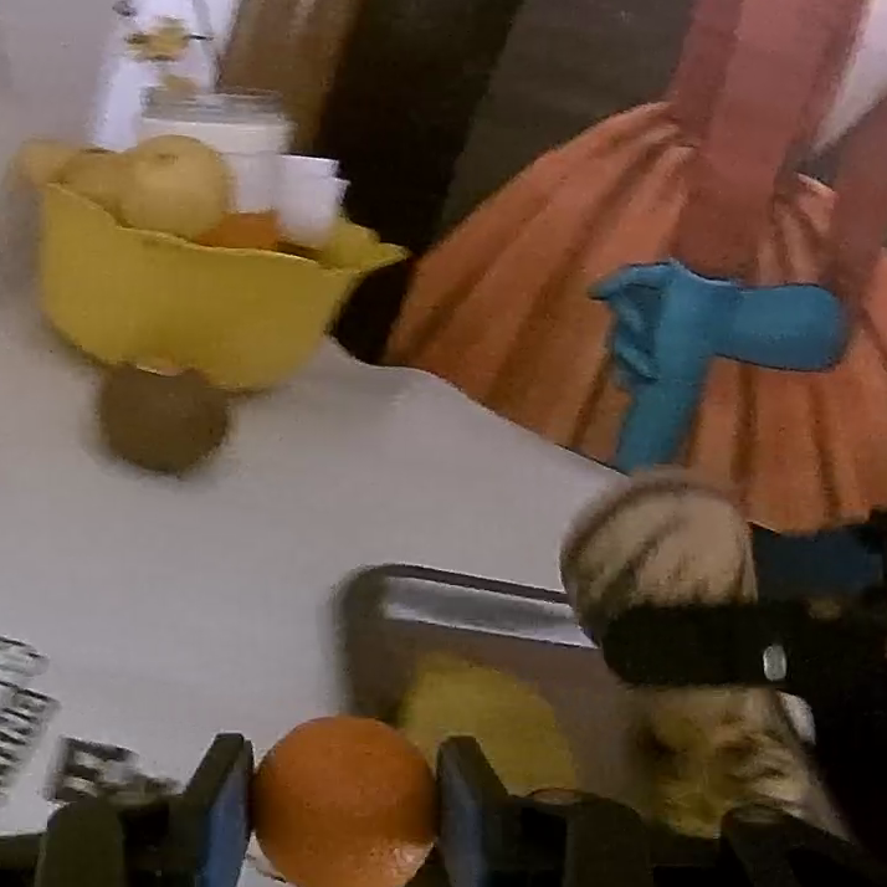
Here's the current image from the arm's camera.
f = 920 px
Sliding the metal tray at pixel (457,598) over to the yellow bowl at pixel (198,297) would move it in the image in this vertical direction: up.
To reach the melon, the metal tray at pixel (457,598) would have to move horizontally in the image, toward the right.
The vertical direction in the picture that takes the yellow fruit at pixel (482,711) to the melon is up.
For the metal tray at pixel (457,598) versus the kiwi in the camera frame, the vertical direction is down.
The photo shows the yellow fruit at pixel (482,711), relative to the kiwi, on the right.
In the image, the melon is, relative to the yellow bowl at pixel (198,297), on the right.
